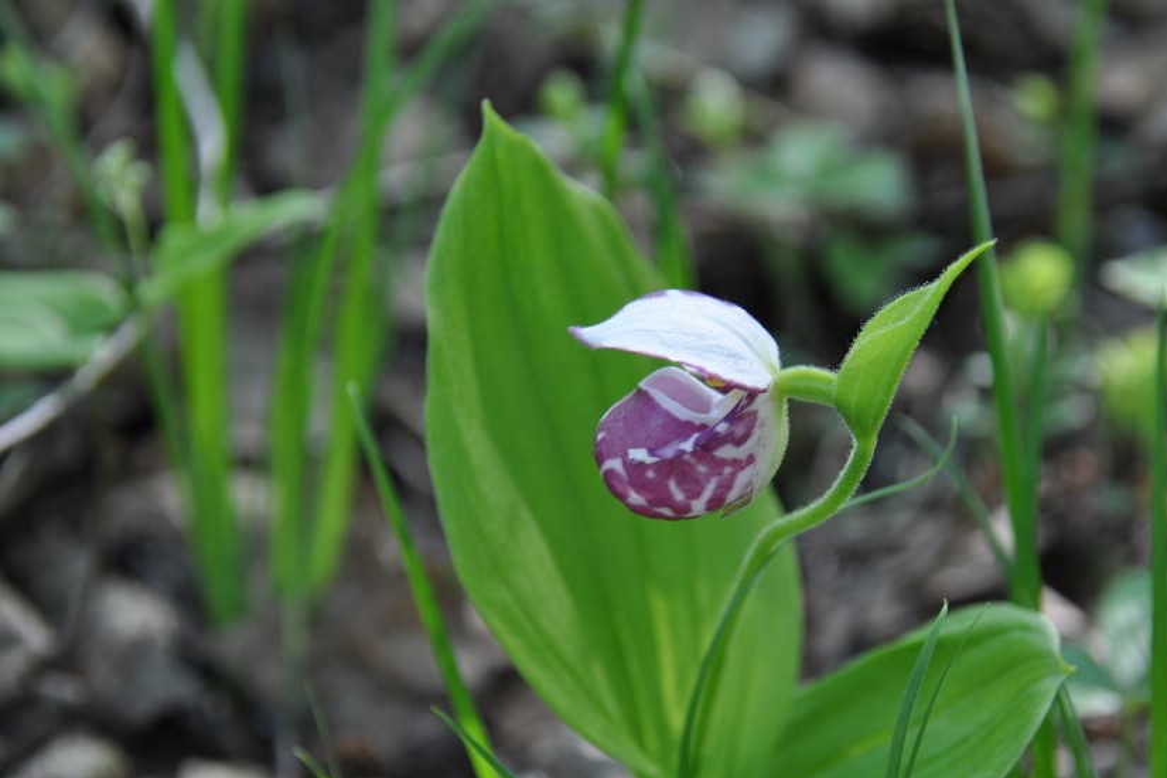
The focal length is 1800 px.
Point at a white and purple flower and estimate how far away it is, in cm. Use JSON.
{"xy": [691, 406], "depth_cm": 20.2}
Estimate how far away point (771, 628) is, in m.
0.233
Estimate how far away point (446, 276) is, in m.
0.219
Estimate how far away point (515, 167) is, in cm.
22.3
